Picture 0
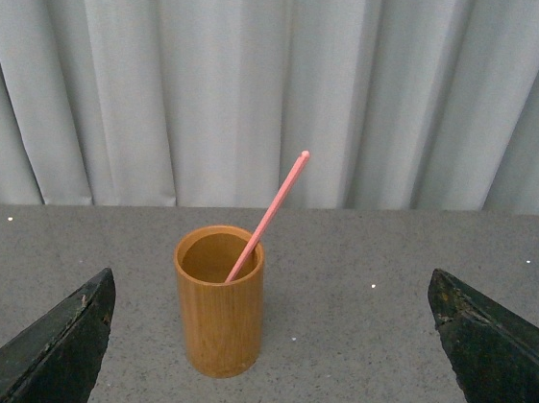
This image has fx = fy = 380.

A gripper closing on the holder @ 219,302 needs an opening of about 7.6 centimeters.
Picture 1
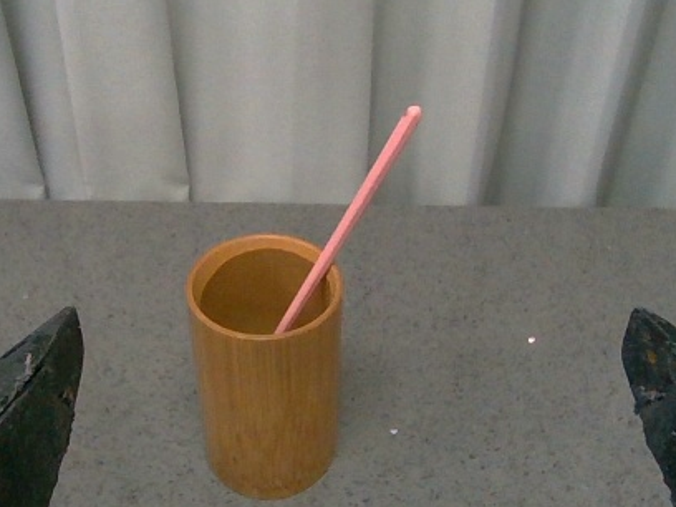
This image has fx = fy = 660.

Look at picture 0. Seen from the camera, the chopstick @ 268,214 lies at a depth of 34.2 centimeters.
